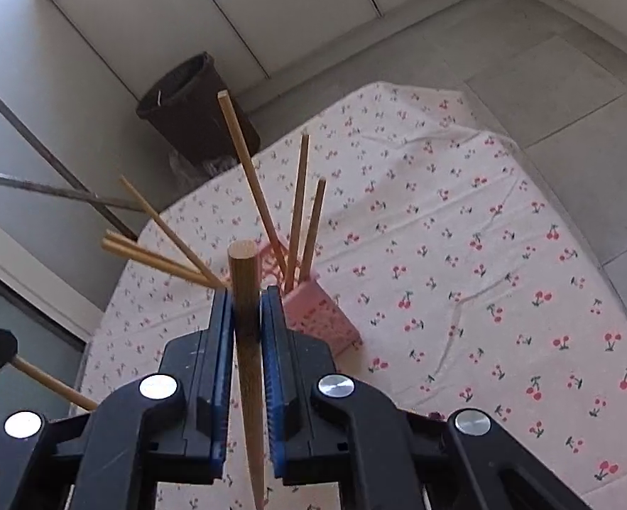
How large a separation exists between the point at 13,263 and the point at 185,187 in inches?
25.61

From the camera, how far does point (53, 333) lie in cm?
58.9

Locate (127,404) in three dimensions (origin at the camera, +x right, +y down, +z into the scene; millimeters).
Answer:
(-31, 27, 69)

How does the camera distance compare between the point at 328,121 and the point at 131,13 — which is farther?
the point at 131,13

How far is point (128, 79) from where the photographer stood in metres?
1.206

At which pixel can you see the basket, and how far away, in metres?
(312, 305), 0.352 metres

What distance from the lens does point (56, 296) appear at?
1.964 feet

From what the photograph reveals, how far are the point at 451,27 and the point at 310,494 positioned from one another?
123.2 cm

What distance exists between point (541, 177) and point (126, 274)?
2.405 feet

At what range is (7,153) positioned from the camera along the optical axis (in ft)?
2.302

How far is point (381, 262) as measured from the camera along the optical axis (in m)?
0.442

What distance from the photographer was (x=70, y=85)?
3.173 feet

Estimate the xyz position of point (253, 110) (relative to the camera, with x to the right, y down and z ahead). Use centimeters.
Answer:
(-18.9, -46.9, 136.1)

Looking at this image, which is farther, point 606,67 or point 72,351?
point 606,67

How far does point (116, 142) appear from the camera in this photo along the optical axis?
1.088m

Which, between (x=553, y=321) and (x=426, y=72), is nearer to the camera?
(x=553, y=321)

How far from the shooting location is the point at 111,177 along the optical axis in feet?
3.357

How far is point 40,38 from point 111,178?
0.445m
